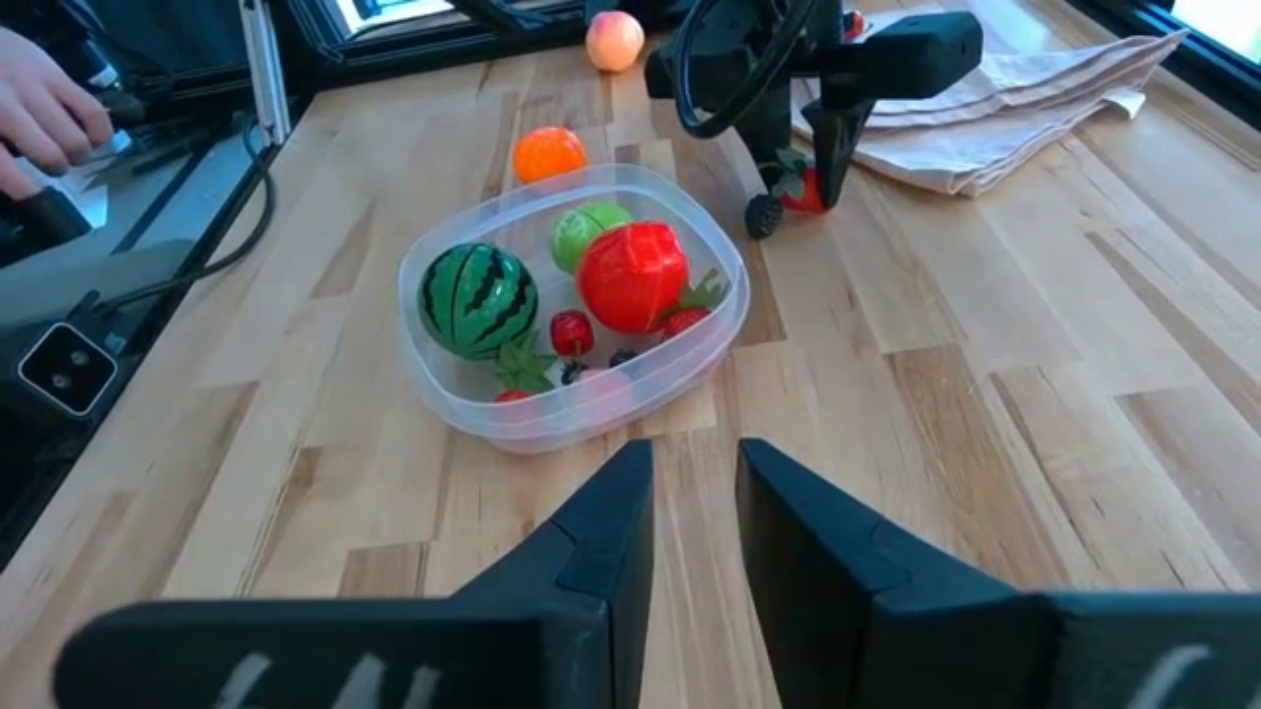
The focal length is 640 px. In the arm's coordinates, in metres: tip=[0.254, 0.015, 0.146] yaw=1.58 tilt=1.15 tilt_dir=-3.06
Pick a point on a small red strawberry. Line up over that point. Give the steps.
Small red strawberry: pixel (702, 294)
Spot straight below the gripper: below the picture
Error right in the picture ≈ 0.001 m
Error up in the picture ≈ 0.181 m
Picture right, in the arm's axes = (cos(yaw), sin(yaw)) = (cos(1.58), sin(1.58)) = (-0.009, 1.000)
Picture up, in the arm's axes = (-sin(yaw), cos(yaw)) = (-1.000, -0.009)
Move = error right × picture right + error up × picture up = 0.001 × (-0.009, 1.000) + 0.181 × (-1.000, -0.009) = (-0.181, -0.001) m
Target = tip + move = (0.254, 0.015) + (-0.181, -0.001) = (0.073, 0.014) m
Length of the move = √((-0.181)² + (-0.001)²) = 0.181 m
Lined up before the move (within 0.02 m)? 0.181 ≥ 0.02, so no
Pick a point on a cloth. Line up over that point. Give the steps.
Cloth: pixel (948, 144)
Spot straight below the gripper: below the picture
Error right in the picture ≈ 0.171 m
Error up in the picture ≈ 0.335 m
Picture right, in the arm's axes = (cos(yaw), sin(yaw)) = (cos(1.58), sin(1.58)) = (-0.009, 1.000)
Picture up, in the arm's axes = (-sin(yaw), cos(yaw)) = (-1.000, -0.009)
Move = error right × picture right + error up × picture up = 0.171 × (-0.009, 1.000) + 0.335 × (-1.000, -0.009) = (-0.337, 0.168) m
Target = tip + move = (0.254, 0.015) + (-0.337, 0.168) = (-0.083, 0.183) m
Length of the move = √((-0.337)² + 0.168²) = 0.377 m
Lined up before the move (within 0.02 m)? 0.377 ≥ 0.02, so no
